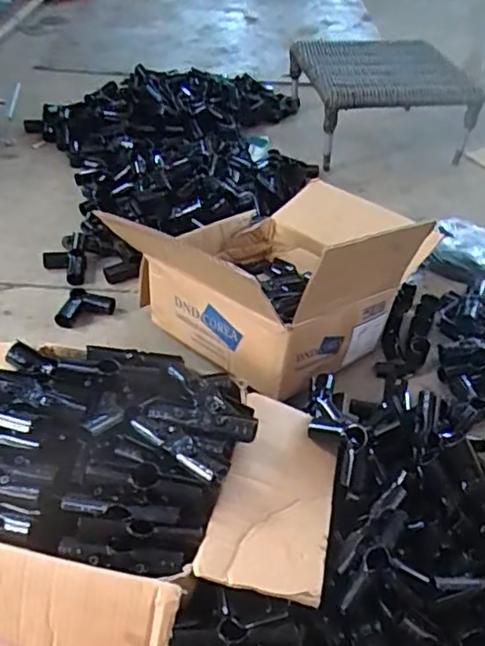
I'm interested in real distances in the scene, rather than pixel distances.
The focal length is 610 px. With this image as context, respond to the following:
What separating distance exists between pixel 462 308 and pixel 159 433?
699mm

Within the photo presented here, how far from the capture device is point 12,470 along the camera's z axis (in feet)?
2.235

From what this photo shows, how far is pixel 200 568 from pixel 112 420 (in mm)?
201

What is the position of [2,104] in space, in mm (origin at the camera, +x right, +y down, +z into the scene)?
(-642, -585, 1703)

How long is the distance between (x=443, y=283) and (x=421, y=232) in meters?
0.327

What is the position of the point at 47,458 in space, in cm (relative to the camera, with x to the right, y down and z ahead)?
(-22.3, 15.5, 70.5)

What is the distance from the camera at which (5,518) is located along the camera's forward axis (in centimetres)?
66.8

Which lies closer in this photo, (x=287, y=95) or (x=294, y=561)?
(x=294, y=561)

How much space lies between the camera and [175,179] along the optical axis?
1274 mm

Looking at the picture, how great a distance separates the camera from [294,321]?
34.02 inches

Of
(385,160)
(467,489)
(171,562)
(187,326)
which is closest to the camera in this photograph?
(171,562)

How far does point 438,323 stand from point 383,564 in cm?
57.1

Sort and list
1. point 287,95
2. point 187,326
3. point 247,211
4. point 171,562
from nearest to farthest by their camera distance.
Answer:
point 171,562 < point 187,326 < point 247,211 < point 287,95

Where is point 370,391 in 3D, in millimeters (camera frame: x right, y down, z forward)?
(220, 119, 1041)

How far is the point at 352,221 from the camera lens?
1211 millimetres

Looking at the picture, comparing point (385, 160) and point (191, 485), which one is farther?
point (385, 160)

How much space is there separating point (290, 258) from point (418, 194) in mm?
433

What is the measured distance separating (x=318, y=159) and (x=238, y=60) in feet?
3.051

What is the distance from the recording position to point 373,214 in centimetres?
121.0

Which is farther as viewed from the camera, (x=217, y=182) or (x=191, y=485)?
(x=217, y=182)

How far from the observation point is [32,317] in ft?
3.706

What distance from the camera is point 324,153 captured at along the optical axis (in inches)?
63.66

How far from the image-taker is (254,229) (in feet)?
3.866
